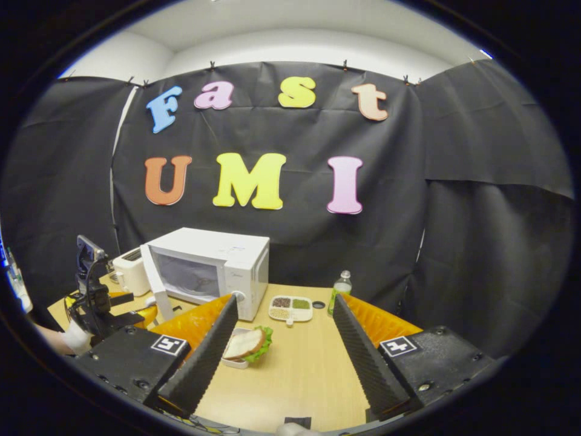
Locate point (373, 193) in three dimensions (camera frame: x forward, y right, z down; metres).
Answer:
(0.867, 0.401, -0.135)

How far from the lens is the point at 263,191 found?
933 mm

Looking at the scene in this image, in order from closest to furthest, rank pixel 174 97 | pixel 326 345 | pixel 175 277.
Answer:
pixel 326 345 < pixel 175 277 < pixel 174 97

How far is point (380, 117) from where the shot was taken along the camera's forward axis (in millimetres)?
803

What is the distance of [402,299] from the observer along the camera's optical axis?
2.972 feet

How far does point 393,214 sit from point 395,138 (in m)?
0.438

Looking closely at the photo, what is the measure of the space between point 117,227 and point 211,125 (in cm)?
90.1

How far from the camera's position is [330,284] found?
3.118 ft

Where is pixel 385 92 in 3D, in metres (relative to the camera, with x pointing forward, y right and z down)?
(0.764, 0.545, -0.795)

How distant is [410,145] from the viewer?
0.793m

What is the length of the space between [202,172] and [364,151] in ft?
2.658

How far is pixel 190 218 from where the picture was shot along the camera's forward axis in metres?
0.913

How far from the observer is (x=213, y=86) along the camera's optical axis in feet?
2.614

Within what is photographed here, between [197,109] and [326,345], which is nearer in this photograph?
[326,345]

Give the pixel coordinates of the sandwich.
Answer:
[246, 346]

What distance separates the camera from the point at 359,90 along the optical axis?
0.785 metres

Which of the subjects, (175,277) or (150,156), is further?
(150,156)

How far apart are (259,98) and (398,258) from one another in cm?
120.5
